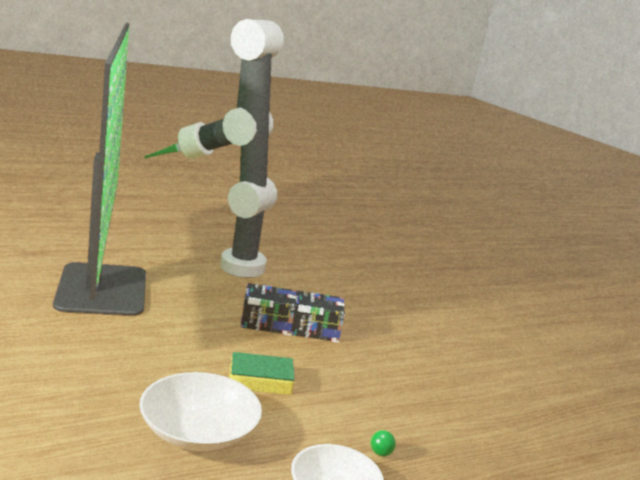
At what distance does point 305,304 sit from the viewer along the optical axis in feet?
4.571

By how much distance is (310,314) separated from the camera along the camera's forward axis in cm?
138.9

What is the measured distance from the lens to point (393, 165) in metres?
2.921

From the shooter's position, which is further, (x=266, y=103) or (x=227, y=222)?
(x=227, y=222)

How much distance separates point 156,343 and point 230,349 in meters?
0.135

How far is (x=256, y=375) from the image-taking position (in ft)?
3.894

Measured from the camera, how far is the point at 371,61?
5.041 meters

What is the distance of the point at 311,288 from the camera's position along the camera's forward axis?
1.633m

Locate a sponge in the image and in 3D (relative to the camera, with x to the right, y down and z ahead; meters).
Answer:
(263, 372), at (-0.095, 0.224, 1.198)

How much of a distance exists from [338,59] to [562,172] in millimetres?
2071

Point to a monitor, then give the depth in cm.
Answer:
(114, 279), 148.2 cm

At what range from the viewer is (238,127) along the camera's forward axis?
1.540 m

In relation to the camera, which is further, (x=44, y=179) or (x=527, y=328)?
(x=44, y=179)

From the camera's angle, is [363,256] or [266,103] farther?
[363,256]

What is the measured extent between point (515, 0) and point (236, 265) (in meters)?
4.247

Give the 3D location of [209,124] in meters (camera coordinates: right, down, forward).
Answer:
(-0.249, -0.260, 1.598)

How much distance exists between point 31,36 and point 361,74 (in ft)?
7.174

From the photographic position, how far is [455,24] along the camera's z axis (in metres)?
5.240

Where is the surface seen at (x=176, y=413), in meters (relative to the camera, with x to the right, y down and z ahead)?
(-0.222, 0.268, 1.097)
